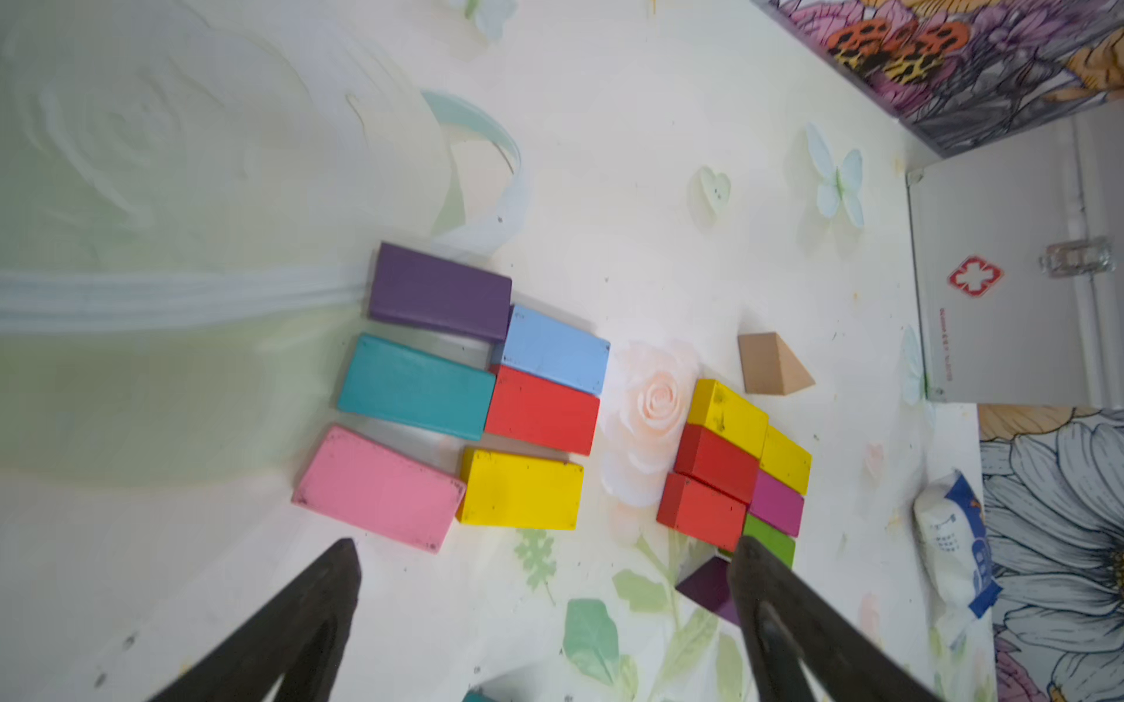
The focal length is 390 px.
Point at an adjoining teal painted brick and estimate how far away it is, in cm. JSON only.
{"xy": [404, 386], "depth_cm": 16.2}
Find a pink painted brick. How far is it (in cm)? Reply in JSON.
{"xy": [365, 486], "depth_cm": 15.3}
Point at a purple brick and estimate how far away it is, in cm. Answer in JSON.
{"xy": [435, 293], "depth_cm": 17.2}
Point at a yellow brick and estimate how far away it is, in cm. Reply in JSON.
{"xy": [524, 491], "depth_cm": 18.4}
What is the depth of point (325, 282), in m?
0.165
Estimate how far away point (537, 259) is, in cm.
21.5
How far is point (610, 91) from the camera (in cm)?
25.2
